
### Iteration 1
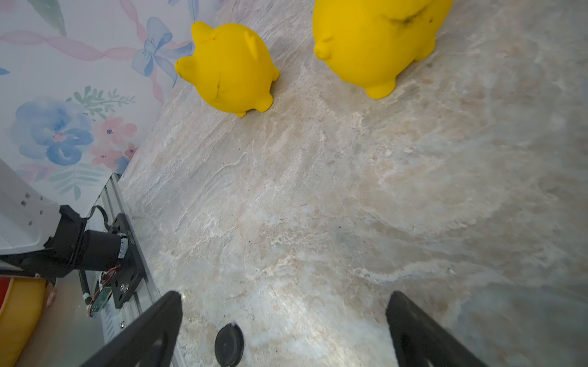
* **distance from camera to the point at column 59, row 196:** 54.4 cm.
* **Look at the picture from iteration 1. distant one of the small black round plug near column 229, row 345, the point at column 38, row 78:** The point at column 38, row 78.

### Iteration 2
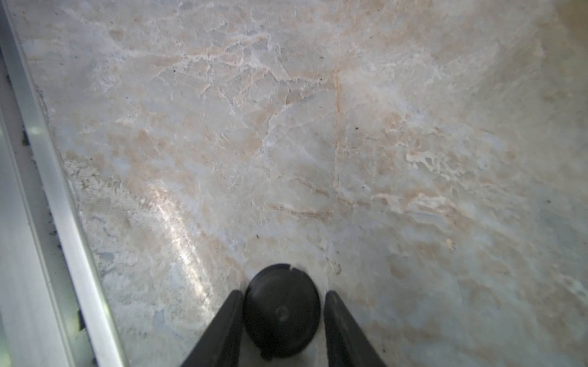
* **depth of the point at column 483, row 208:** 12.3 cm.
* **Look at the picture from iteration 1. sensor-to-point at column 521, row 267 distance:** 13.8 cm.
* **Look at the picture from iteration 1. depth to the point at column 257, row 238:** 24.9 cm.
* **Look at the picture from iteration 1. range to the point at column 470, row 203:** 16.1 cm.
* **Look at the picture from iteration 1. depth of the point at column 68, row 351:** 38.7 cm.
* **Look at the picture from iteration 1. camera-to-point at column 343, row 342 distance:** 17.3 cm.
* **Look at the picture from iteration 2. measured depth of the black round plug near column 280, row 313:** 9.5 cm.
